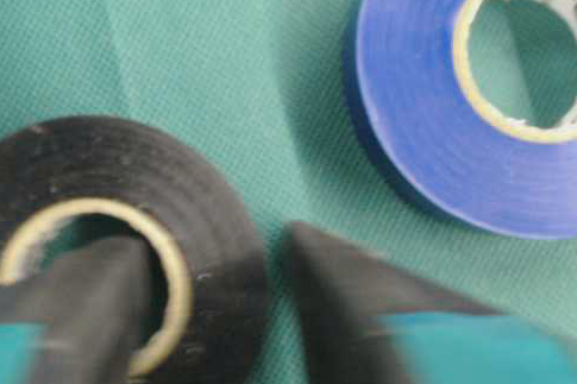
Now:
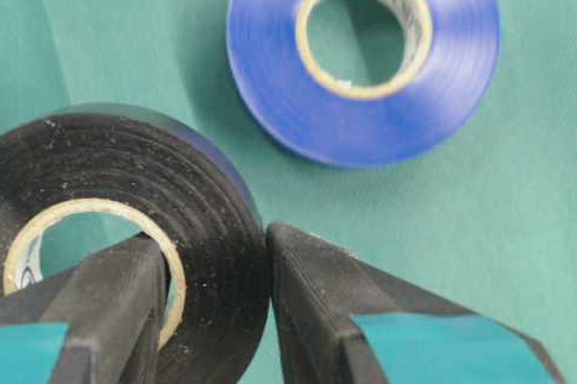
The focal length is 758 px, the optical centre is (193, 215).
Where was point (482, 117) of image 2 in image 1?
out of view
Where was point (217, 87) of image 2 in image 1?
[328, 114]
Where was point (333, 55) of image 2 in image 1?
[487, 79]
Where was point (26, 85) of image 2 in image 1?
[74, 99]
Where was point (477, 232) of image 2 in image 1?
out of view
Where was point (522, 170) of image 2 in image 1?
out of view
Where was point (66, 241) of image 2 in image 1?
hidden
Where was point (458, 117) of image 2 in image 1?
out of view
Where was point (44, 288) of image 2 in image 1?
on the gripper
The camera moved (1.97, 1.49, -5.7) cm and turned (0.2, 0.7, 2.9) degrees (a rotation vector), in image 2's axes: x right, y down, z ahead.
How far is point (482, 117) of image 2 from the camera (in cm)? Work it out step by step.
In image 1: out of view, so can't triangulate
Depth ≈ 22.4 cm
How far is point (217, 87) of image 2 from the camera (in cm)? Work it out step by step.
In image 1: (328, 114)
Lens distortion: small
With the camera's turn undone = (328, 114) rotated by (-0.2, -0.7, -2.9) degrees = (313, 110)
Disparity in x = 313 − 217 = 96 px
Pixels from centre = 313 − 193 = 120 px
Depth = (focal length × move right − pixels from centre × move ahead) ÷ disparity = (758 × 1.97 − 120 × (-5.7)) ÷ 96 = (1493.26 − (-684)) ÷ 96 = 2177.26 ÷ 96 = 22.7 cm
